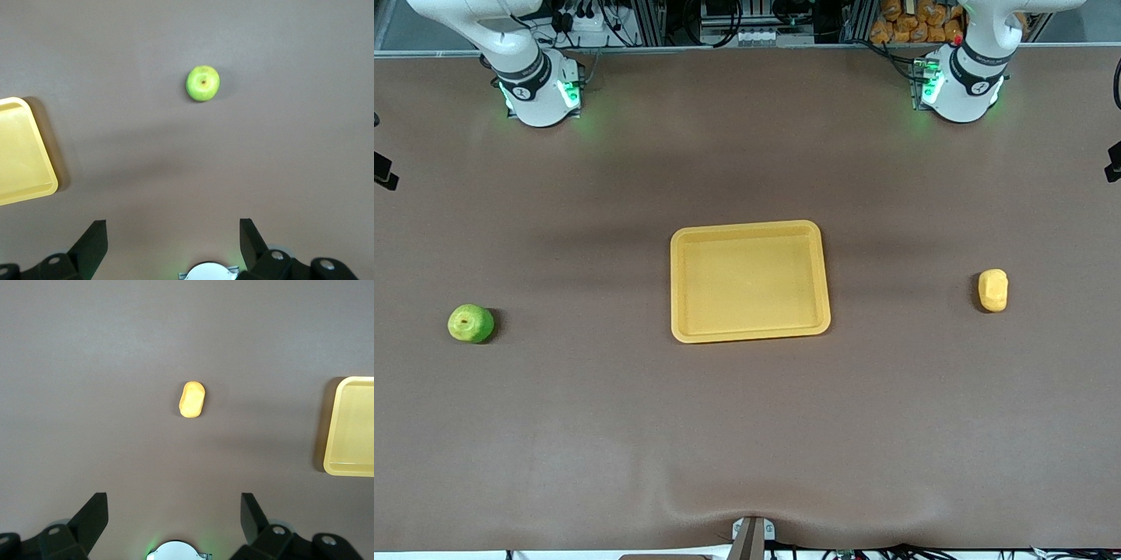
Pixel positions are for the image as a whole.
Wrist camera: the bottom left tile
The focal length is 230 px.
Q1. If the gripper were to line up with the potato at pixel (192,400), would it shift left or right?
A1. right

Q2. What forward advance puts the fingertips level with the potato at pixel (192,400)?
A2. 40.9cm

